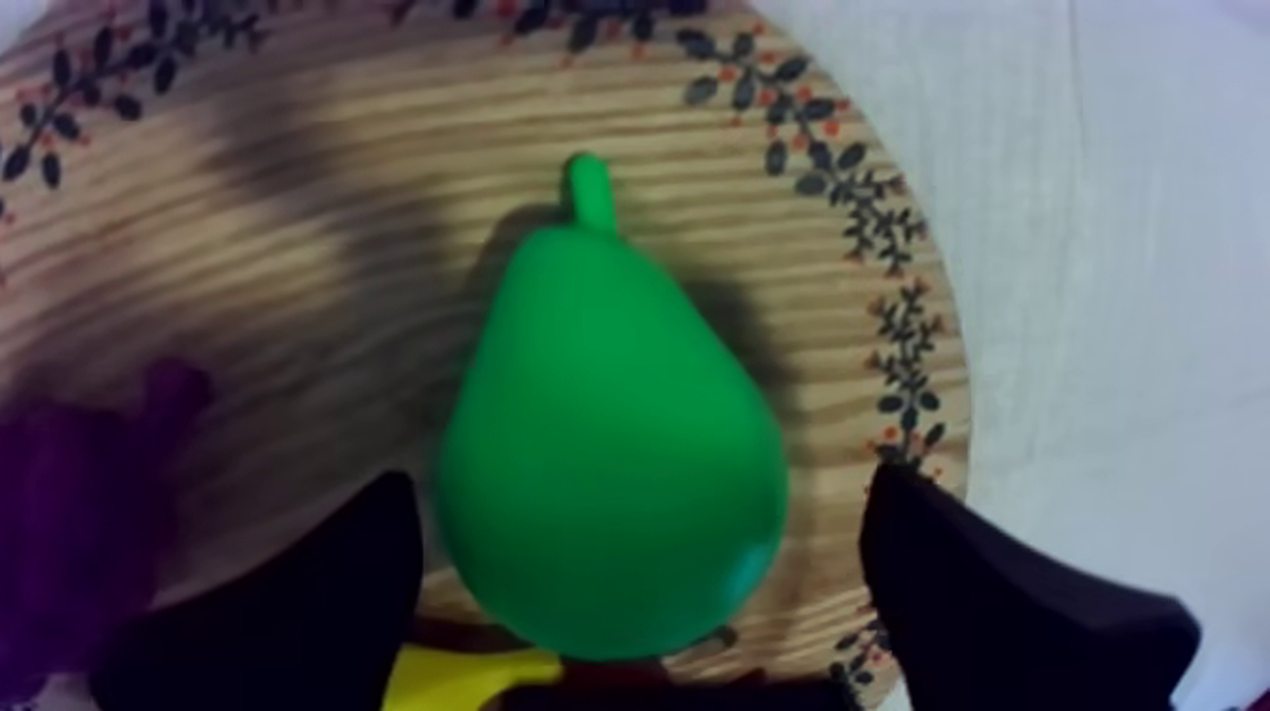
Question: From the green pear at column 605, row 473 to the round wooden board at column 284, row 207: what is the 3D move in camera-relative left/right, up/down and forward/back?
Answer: left: 71 mm, then up: 53 mm, then forward: 18 mm

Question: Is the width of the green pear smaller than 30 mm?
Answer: nope

